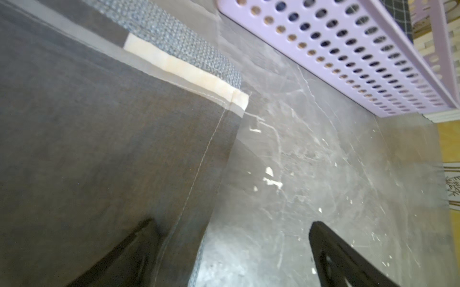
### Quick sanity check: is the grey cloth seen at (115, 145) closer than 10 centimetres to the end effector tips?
yes

